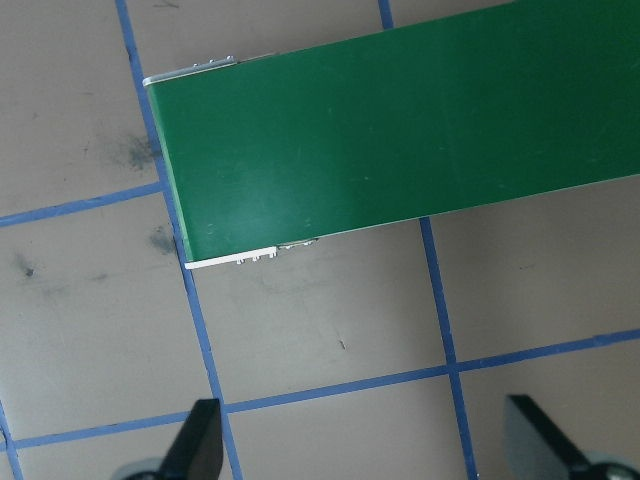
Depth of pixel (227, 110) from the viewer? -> The depth is 14.8 in.
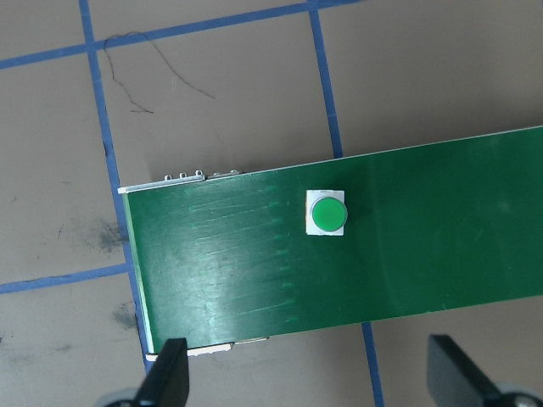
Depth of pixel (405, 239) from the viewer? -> The depth is 13.8 in.
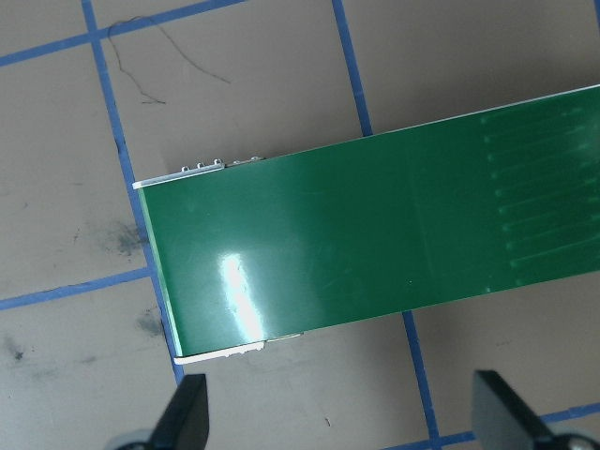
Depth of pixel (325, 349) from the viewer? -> The depth is 17.4 in.
